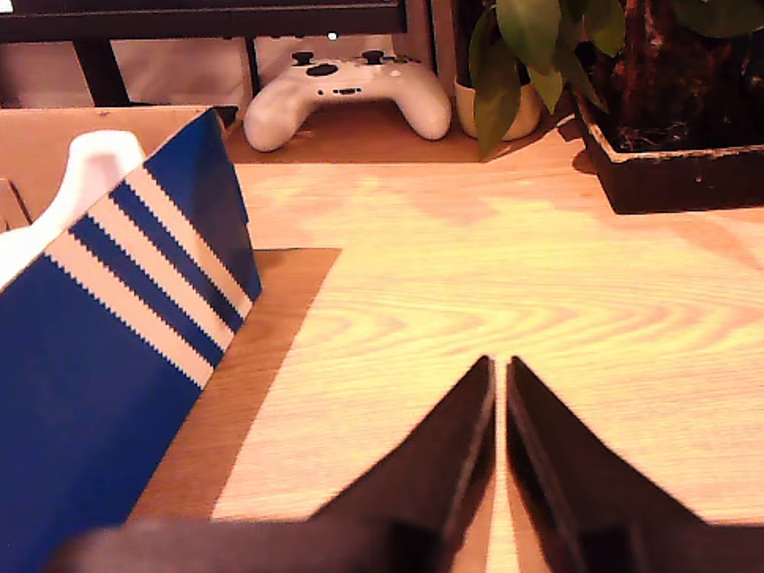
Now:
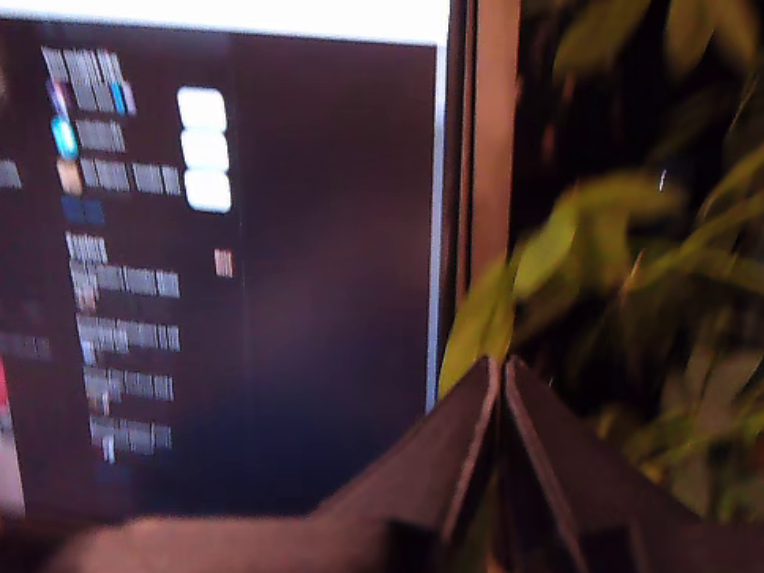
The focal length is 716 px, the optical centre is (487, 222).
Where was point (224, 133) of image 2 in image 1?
out of view
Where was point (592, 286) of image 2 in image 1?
out of view
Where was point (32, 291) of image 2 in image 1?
out of view
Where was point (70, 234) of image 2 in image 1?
out of view
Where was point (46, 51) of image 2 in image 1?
out of view
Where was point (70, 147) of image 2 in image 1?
out of view
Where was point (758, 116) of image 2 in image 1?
out of view
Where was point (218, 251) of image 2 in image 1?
out of view
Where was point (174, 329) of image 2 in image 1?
out of view
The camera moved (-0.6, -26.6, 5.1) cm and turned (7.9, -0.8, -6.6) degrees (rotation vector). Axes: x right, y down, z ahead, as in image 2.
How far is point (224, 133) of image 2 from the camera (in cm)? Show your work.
Match in image 1: out of view, so can't triangulate
Depth ≈ 32.9 cm
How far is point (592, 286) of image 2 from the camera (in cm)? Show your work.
Match in image 1: out of view, so can't triangulate
Depth ≈ 40.7 cm
